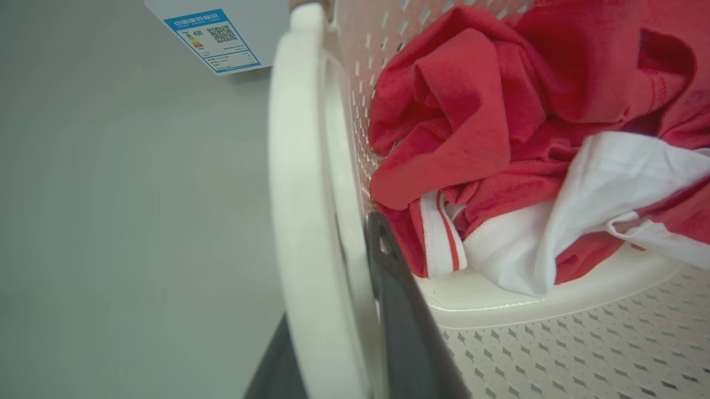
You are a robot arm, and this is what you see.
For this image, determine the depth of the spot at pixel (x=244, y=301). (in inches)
Around 15.3 inches.
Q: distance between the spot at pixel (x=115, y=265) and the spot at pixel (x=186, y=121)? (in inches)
Close to 9.7 inches.
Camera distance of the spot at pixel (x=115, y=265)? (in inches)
Looks like 15.5 inches.
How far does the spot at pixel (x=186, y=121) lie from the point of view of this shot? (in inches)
It's about 16.2 inches away.
